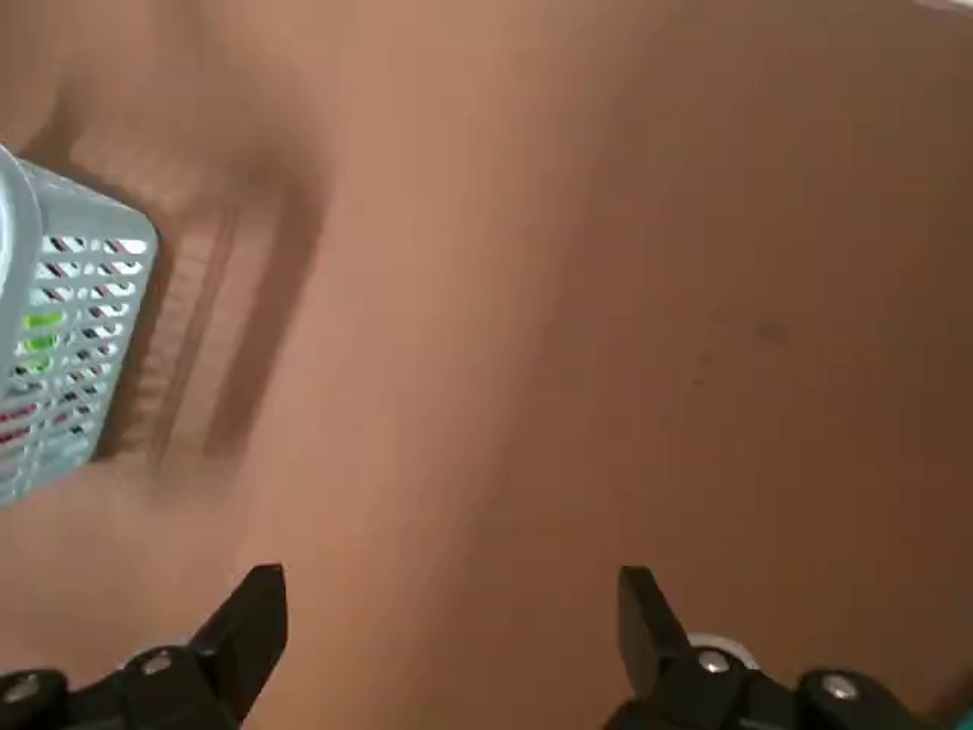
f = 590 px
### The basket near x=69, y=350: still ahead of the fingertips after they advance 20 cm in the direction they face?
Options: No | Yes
Yes

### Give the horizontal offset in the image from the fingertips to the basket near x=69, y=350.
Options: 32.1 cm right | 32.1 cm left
32.1 cm left

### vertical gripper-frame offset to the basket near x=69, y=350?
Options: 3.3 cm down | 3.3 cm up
3.3 cm up

